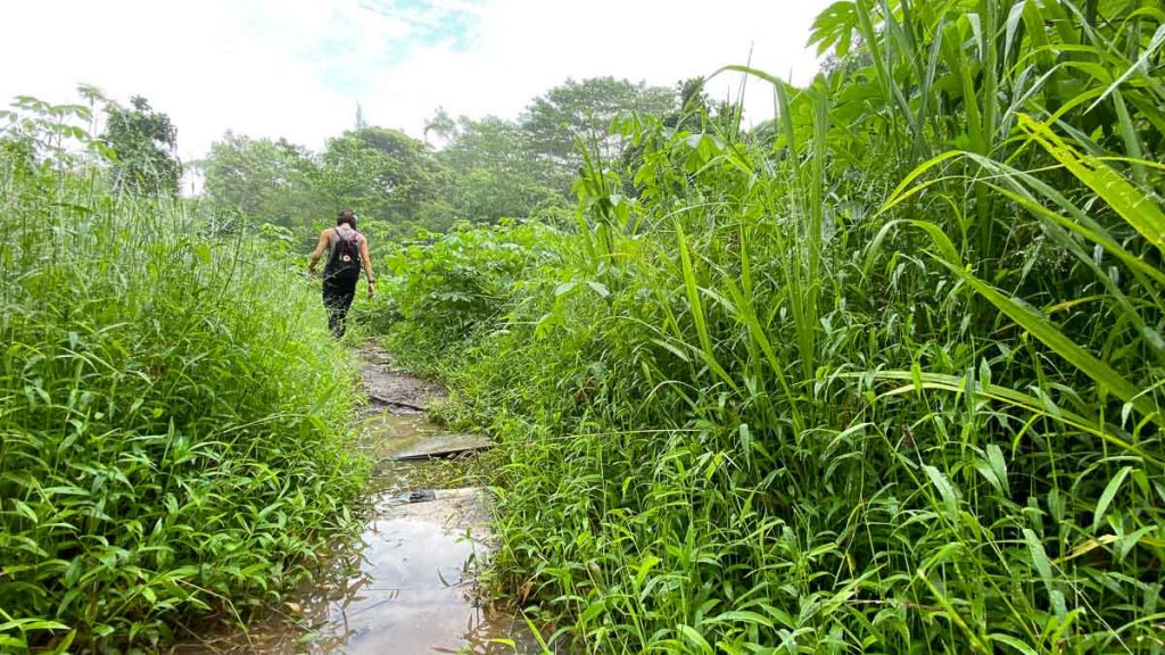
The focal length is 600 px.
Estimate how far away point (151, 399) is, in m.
2.995
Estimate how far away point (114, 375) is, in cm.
286.9
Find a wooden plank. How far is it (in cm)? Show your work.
Pixel: (438, 447)
Edges: (381, 452), (490, 440)
Apparent span = √((490 − 381)² + (452 − 440)²) = 110 px
Physical span ≈ 79.2 cm
Distance from the camera = focal length × physical span ÷ apparent span = 600 × 79.2 ÷ 110 = 432.0 cm
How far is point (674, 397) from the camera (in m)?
3.062
